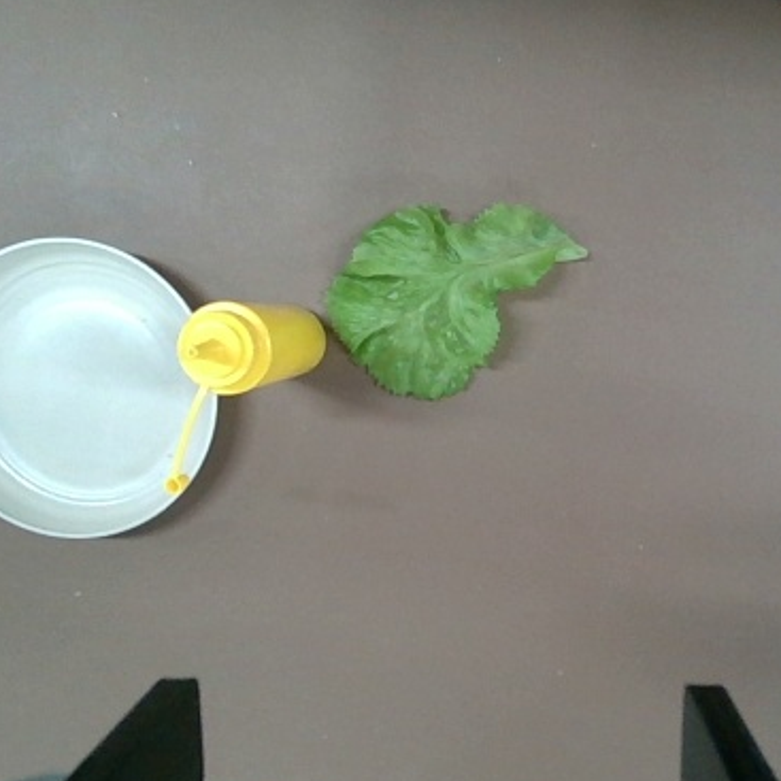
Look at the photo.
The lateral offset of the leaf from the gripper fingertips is 1.4 inches left.
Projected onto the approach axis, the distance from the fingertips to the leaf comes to 15.1 inches.
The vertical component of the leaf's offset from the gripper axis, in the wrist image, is 3.8 inches up.
